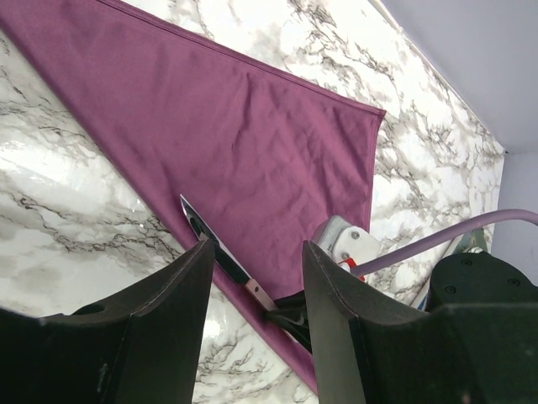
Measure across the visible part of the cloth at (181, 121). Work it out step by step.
Actual size ≈ 16.9 cm
Edge pixels: (147, 203), (214, 43)
Size in pixels = √((214 − 147)² + (203 − 43)²) = 173 px
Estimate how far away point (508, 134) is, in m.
0.77
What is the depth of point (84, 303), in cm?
26.4
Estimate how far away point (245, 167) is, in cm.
35.0
